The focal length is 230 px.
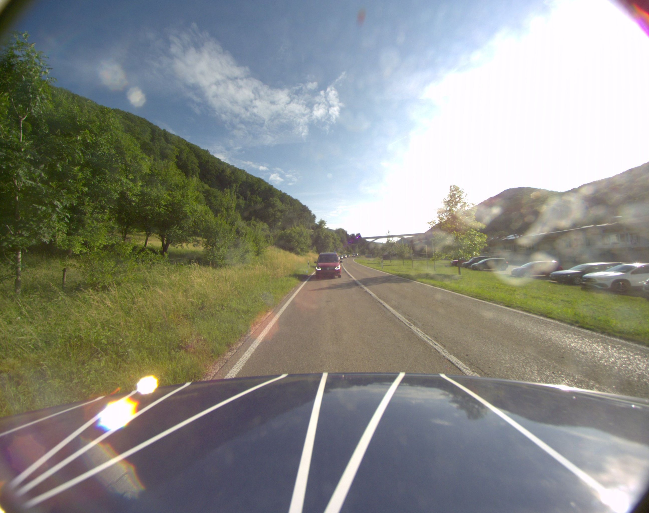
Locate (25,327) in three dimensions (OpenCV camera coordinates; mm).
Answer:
(-6257, 1425, 4746)

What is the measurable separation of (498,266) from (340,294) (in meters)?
31.2

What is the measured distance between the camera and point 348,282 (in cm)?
1334

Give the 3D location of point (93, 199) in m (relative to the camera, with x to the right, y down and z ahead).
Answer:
(-10.56, -2.68, 10.35)

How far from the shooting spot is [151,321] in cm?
472

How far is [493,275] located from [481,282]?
1130 cm

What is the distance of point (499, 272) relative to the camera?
26.9m

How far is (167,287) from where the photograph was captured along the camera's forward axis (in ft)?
27.0

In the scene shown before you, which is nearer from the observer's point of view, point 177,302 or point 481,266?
point 177,302

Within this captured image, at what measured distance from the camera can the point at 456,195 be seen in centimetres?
2034

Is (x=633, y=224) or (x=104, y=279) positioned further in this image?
(x=633, y=224)

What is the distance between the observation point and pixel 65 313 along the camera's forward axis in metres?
5.58

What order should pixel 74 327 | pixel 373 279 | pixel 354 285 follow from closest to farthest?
pixel 74 327, pixel 354 285, pixel 373 279

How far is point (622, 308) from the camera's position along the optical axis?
7.33 metres

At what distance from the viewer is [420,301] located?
25.2 ft

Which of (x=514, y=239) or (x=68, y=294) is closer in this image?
(x=68, y=294)

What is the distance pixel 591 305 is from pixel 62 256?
2073 cm

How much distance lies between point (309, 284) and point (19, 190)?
10.6 meters

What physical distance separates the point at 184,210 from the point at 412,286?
1288 centimetres

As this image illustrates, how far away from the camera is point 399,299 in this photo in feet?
26.2

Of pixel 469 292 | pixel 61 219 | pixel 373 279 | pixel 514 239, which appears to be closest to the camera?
pixel 61 219

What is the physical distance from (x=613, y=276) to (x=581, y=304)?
987cm

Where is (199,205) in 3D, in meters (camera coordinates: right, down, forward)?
(-8.98, -3.78, 16.23)
